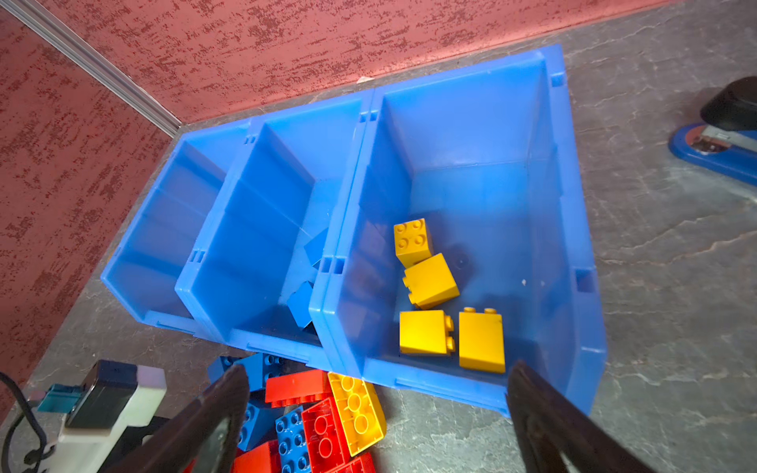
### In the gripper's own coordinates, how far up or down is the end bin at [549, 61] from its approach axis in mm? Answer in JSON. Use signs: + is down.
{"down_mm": -106}

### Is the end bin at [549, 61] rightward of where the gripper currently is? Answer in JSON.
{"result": true}

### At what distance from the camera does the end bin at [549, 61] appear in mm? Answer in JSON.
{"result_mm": 197}

